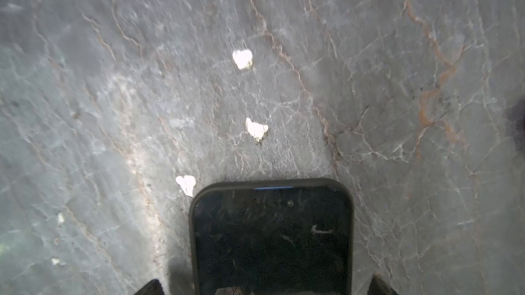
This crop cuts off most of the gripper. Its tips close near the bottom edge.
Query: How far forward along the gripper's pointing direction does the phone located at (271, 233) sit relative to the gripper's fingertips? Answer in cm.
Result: 1.0 cm
